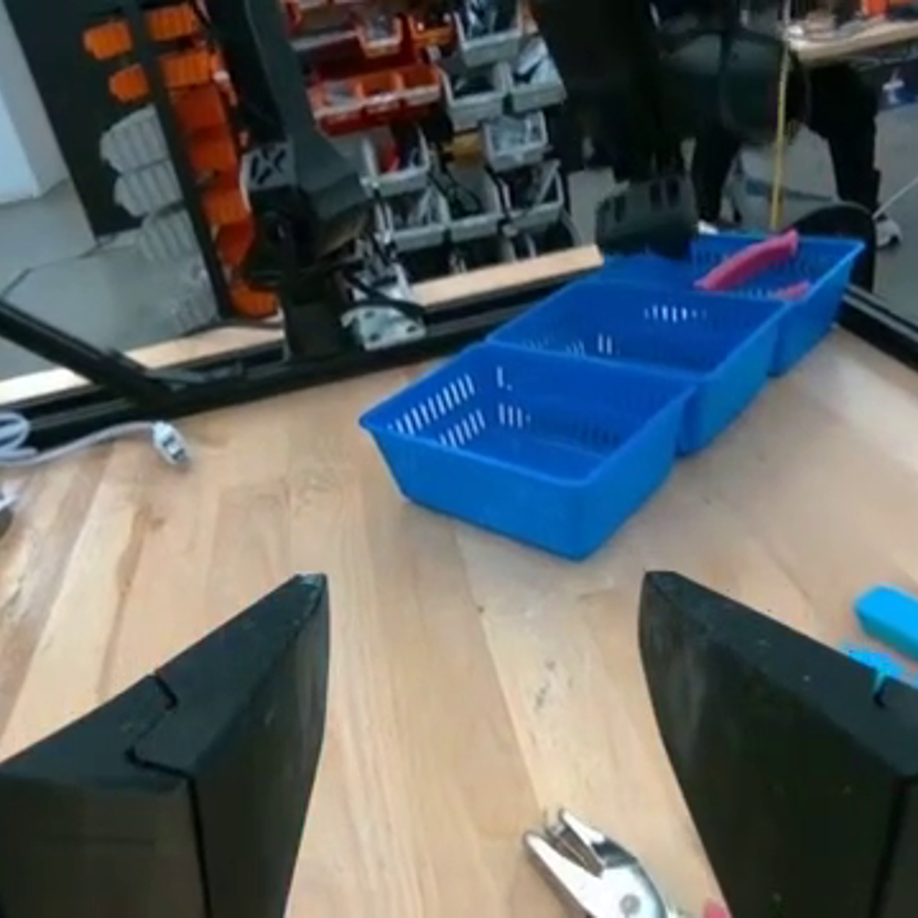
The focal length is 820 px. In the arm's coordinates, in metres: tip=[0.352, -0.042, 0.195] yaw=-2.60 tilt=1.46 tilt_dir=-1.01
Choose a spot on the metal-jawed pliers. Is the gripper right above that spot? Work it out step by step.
Metal-jawed pliers: at (595, 870)
Going straight down, the gripper lands: below the picture
Offset right in the picture ~ 0.015 m
Offset up in the picture ~ 0.091 m
Picture right, in the arm's axes = (cos(yaw), sin(yaw)) = (cos(-2.60), sin(-2.60)) = (-0.857, -0.516)
Picture up, in the arm's axes = (-sin(yaw), cos(yaw)) = (0.516, -0.857)
Move = offset right * picture right + offset up * picture up = 0.015 * (-0.857, -0.516) + 0.091 * (0.516, -0.857) = (0.034, -0.086) m
Goal = tip + move = (0.352, -0.042) + (0.034, -0.086) = (0.386, -0.128) m
Length of the move = sqrt(0.034**2 + (-0.086)**2) = 0.092 m
Lined up (within 0.02 m)? 0.092 >= 0.02, so no
